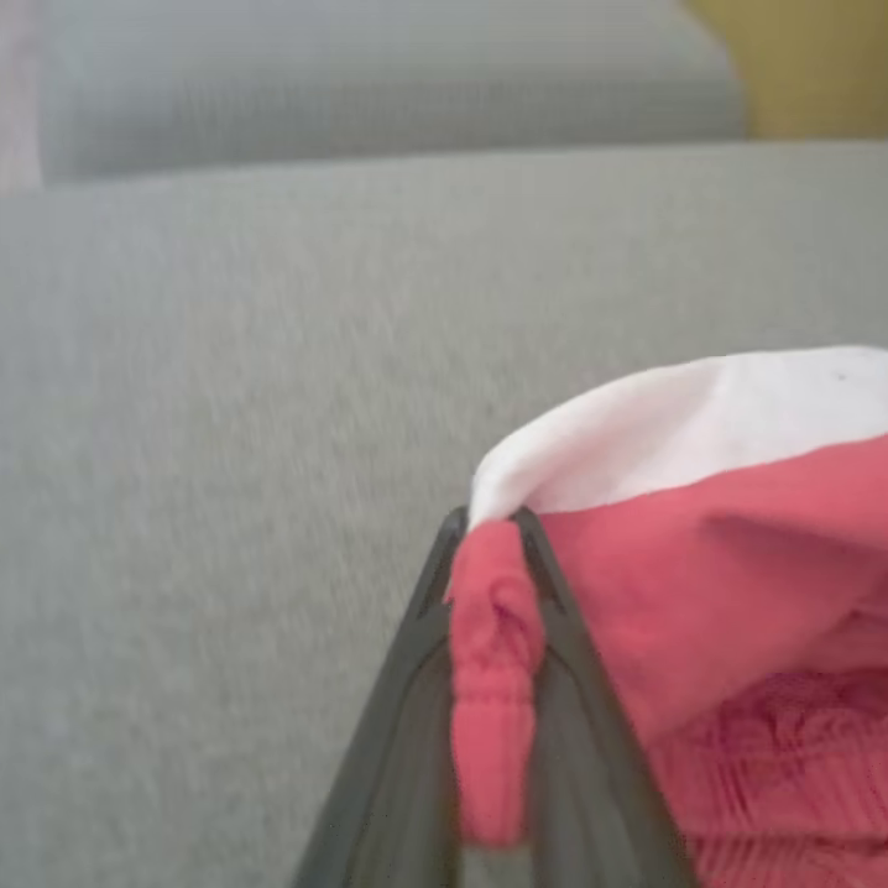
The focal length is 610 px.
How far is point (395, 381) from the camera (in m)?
0.171
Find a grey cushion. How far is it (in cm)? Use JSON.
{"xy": [188, 82], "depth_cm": 36.2}
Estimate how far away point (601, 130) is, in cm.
47.1
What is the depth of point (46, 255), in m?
0.185
